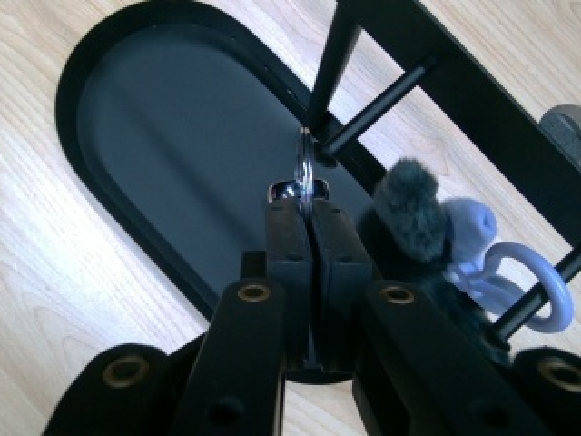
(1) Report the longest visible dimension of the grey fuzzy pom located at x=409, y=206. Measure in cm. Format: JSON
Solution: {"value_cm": 3.7}
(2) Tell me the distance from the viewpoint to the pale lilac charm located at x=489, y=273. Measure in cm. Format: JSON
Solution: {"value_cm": 15.0}
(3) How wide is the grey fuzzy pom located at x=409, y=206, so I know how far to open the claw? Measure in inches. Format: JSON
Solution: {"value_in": 0.8}
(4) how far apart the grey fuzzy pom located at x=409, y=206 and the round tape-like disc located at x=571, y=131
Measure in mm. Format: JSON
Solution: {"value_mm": 238}
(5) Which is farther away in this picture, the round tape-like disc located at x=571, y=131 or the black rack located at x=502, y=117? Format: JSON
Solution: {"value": "round tape-like disc"}
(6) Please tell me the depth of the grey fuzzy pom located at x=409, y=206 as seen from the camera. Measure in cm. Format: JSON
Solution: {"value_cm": 15.1}
